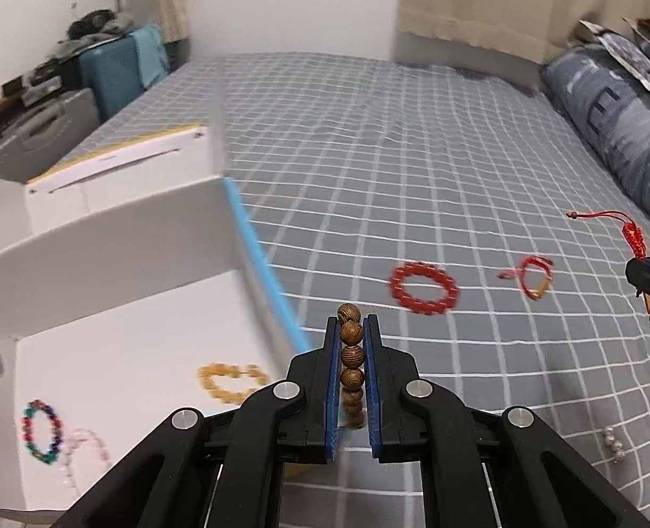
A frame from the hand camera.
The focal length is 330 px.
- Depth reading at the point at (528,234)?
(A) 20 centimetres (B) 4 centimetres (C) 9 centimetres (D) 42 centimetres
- (D) 42 centimetres
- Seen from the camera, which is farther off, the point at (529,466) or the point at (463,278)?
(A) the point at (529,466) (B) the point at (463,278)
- (B) the point at (463,278)
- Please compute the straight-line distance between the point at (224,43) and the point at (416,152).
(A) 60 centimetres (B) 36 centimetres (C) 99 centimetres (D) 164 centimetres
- (C) 99 centimetres
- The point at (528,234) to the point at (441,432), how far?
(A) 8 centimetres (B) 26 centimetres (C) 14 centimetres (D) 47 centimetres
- (D) 47 centimetres
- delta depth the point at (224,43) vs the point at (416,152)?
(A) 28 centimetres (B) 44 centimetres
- (B) 44 centimetres
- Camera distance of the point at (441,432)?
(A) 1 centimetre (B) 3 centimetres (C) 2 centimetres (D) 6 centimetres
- (D) 6 centimetres
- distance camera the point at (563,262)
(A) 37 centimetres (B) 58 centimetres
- (A) 37 centimetres
